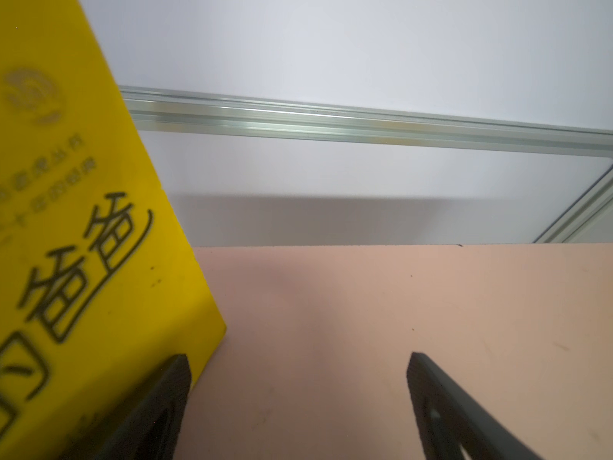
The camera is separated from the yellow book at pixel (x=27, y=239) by 4.9 centimeters.
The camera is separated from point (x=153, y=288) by 7.9 centimeters.
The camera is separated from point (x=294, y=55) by 26.0 centimeters.
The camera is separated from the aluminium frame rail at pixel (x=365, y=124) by 30.8 centimeters.
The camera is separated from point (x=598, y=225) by 55.2 centimeters.
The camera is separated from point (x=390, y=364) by 13.2 centimeters.
